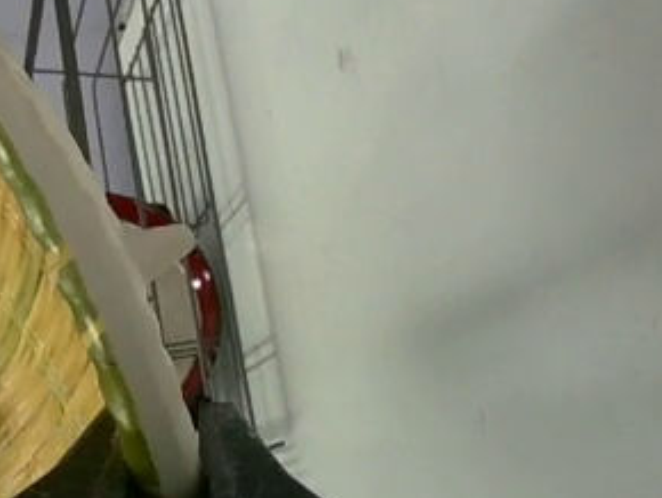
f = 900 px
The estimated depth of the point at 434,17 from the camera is 39.0 cm.
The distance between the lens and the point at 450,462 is 40.6 cm.
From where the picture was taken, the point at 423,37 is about 39.8 cm away.
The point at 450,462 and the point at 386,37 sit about 19.4 cm from each other.
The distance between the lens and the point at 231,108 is 63.1 cm.
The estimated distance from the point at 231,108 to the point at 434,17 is 26.6 cm.
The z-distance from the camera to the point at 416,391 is 42.9 cm.
